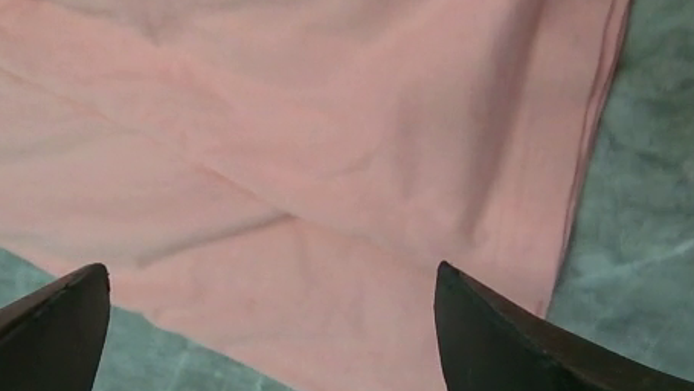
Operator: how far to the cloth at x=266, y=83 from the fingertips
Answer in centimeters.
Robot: 16.6 cm
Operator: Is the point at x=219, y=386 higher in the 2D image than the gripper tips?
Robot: no
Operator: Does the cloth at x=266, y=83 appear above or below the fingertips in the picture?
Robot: above
